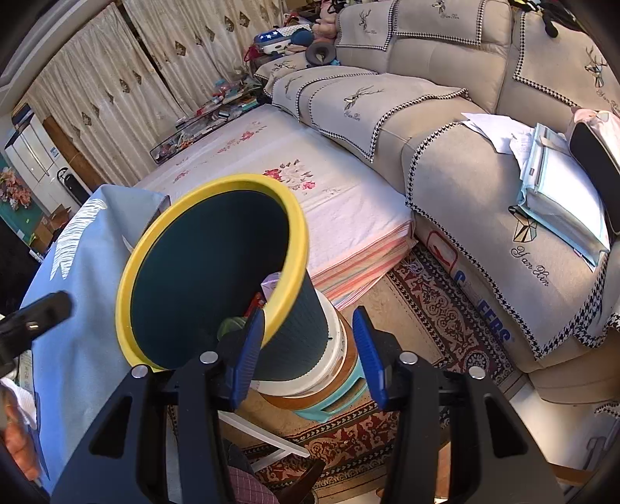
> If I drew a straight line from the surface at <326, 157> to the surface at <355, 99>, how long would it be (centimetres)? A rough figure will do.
34 cm
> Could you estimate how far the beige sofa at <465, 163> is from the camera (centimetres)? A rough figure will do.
45 cm
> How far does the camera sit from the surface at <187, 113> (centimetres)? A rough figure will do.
209 cm
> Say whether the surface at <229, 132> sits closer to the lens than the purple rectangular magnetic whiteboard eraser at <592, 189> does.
I can't see the purple rectangular magnetic whiteboard eraser here.
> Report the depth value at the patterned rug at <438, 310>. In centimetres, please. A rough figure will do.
73 cm
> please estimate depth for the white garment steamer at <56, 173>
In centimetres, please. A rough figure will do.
The camera can't see the white garment steamer from here.
